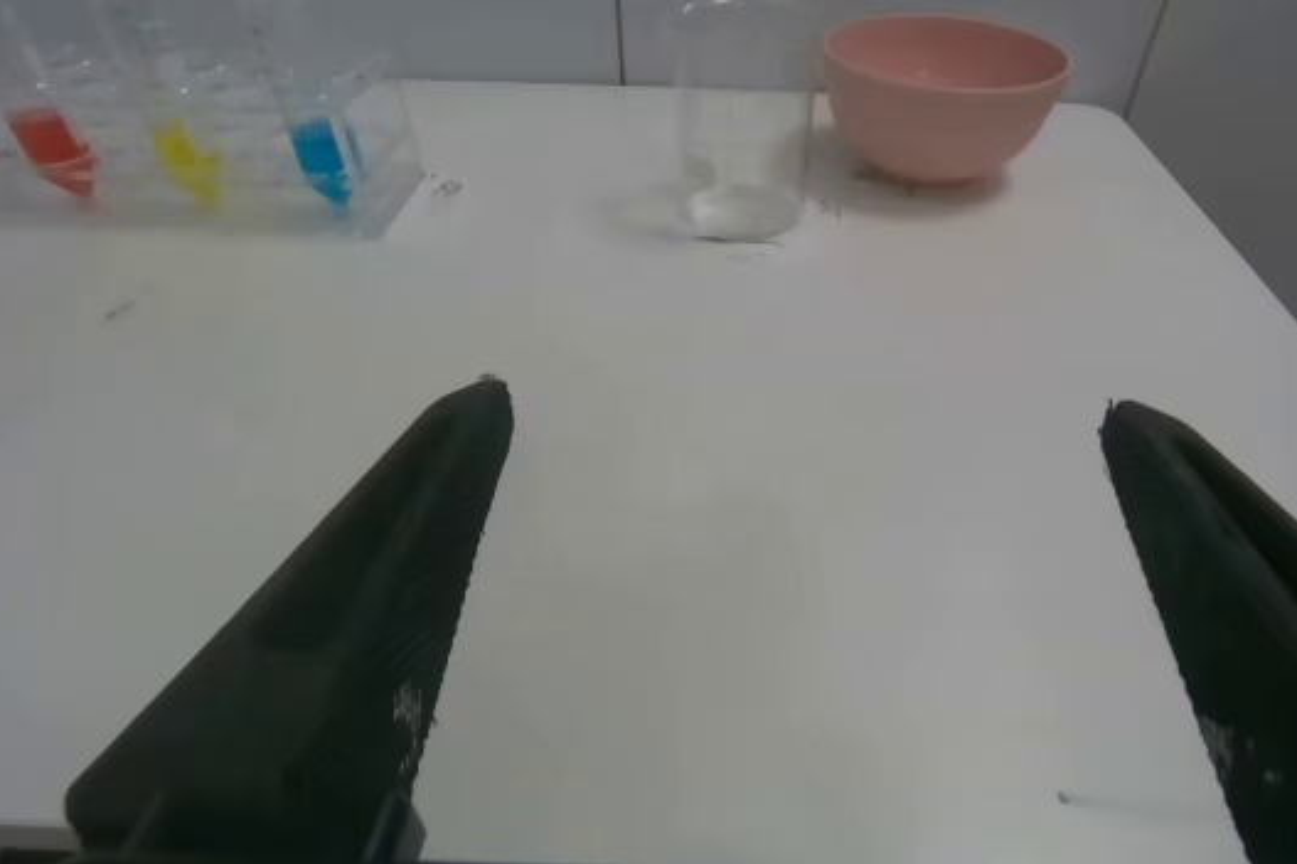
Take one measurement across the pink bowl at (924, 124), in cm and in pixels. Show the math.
True size: about 12.8 cm
Edge pixels: (830, 99), (1057, 99)
Size in pixels = 1057 - 830 = 227 px
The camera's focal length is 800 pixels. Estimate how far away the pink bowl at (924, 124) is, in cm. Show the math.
Distance from the camera = focal length * true size / size in pixels = 800 * 12.8 / 227 = 45.1 cm
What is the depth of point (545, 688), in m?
0.244
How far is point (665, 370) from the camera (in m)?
0.362
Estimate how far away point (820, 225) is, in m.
0.467
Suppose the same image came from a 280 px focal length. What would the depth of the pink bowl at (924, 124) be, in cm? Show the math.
Distance from the camera = focal length * true size / size in pixels = 280 * 12.8 / 227 = 15.8 cm
